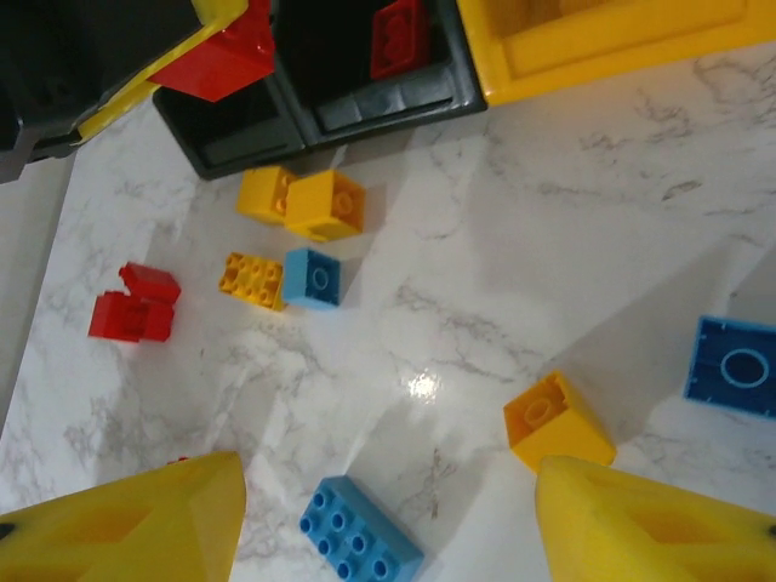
Question: Using a depth slice that isolates whichever of the flat yellow lego at (254, 280) and the big blue lego at (734, 364) is nearer, would the slice contain the big blue lego at (734, 364)?
Answer: Yes.

Question: If the camera focused exactly on the flat yellow lego at (254, 280), would the big blue lego at (734, 364) be blurred because it lies in front of the focus or behind the focus?
Answer: In front of the focus.

Question: Which way, right or left in the image, would the small blue lego at (315, 277) be shoved if the orange-yellow lego at (558, 418) were pushed straight into it?
Answer: Left.

Question: Sweeping your eyes across this photo in one direction, from which side, left or right, should you start so that the orange-yellow lego at (558, 418) is seen before the flat yellow lego at (254, 280)?
Answer: Right.

Question: If someone meant to list the flat yellow lego at (254, 280) and the big blue lego at (734, 364) from right to left but mistakenly went left to right, which would they name first, the big blue lego at (734, 364) or the flat yellow lego at (254, 280)?
Answer: The flat yellow lego.

